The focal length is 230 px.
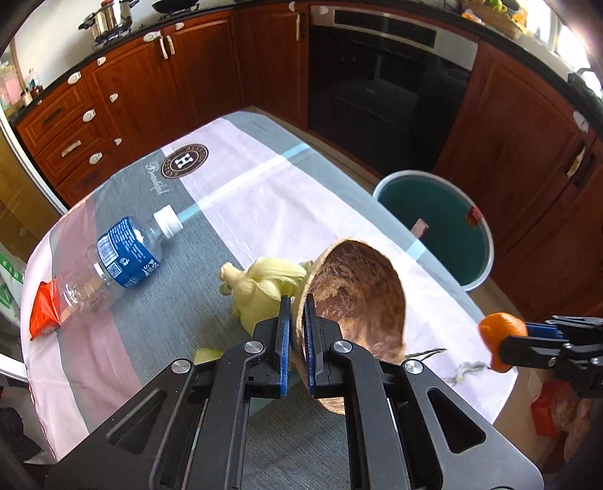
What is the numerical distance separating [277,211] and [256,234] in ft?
0.12

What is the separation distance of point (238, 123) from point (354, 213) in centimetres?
27.7

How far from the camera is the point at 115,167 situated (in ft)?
2.92

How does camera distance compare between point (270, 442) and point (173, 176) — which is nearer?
point (270, 442)

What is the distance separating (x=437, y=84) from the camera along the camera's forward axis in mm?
417

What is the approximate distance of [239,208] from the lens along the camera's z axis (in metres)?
0.26

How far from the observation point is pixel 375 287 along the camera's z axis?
0.514 ft

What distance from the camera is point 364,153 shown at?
834mm

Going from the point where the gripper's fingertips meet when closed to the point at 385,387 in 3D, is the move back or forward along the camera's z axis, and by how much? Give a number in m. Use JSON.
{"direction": "back", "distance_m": 0.069}

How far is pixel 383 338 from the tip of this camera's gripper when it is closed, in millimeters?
73

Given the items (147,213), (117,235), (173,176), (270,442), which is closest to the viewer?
(270,442)

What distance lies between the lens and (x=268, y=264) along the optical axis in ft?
0.53

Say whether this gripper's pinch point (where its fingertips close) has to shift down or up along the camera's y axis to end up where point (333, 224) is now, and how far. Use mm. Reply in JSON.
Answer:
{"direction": "up", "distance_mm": 56}

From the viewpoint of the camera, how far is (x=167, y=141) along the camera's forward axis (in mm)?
1034

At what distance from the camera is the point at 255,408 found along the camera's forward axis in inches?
5.92

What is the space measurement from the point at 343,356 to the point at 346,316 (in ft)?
0.29

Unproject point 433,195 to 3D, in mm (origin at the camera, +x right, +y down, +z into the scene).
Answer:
(267, -94, 381)

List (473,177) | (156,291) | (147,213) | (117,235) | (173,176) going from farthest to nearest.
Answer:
(473,177) → (173,176) → (147,213) → (156,291) → (117,235)

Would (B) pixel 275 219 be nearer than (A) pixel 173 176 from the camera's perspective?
Yes

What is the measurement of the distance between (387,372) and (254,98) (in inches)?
56.24

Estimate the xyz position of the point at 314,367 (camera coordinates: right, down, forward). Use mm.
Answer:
(6, 41, 69)

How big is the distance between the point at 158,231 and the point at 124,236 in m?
0.04

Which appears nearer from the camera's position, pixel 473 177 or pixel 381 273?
pixel 381 273

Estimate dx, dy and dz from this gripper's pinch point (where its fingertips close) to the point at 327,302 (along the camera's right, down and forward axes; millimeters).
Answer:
(22, 3, 16)

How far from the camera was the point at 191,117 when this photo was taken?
1030 millimetres

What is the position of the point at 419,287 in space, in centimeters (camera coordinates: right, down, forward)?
(12.1, 4.2, 20.0)

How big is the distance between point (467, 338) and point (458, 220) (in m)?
0.28
